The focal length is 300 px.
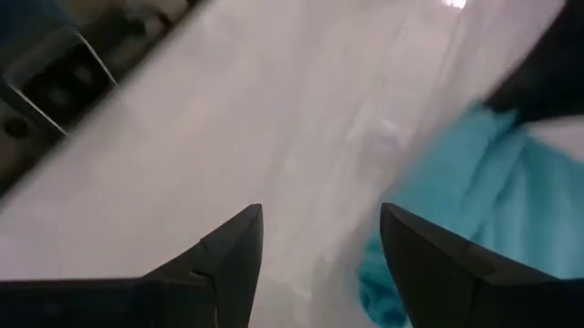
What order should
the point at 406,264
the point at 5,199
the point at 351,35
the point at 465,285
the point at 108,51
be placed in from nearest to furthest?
the point at 465,285 < the point at 406,264 < the point at 5,199 < the point at 108,51 < the point at 351,35

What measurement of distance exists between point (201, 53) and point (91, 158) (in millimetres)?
102

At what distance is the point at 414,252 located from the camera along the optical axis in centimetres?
7.8

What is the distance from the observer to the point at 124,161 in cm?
17.0

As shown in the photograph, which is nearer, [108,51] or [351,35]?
[108,51]

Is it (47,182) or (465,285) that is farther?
(47,182)

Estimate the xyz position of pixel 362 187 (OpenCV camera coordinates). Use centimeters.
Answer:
(4.3, 1.3, 18.1)

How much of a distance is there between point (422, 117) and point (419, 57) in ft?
0.204

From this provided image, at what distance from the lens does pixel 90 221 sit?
0.153 metres

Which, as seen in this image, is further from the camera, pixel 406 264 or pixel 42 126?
pixel 42 126

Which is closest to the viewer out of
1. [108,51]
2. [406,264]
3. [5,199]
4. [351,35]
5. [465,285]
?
[465,285]

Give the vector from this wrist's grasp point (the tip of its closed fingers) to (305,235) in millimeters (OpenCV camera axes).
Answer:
(-4, 20, 54)

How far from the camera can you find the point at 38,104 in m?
0.149

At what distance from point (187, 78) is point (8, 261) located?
5.43 inches

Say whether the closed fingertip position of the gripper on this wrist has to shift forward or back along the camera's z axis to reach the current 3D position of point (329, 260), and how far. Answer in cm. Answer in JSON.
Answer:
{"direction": "forward", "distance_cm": 5.0}

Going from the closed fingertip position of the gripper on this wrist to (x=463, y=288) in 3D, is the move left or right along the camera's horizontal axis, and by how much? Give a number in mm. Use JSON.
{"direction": "right", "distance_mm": 24}

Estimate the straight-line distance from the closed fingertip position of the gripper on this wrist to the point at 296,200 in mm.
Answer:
63

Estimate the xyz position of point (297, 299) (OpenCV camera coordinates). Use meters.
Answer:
(0.002, 0.067, 0.148)

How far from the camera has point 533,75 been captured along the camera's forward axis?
154 mm

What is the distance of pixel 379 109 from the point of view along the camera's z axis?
0.211 meters

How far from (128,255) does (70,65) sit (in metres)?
0.106

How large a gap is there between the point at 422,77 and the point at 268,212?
16.3cm

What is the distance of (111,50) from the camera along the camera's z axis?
18.3 centimetres

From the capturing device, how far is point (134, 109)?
0.185 m

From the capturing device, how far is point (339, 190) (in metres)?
0.178

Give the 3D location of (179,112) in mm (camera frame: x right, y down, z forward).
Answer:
(-73, -34, 189)

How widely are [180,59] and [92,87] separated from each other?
60mm
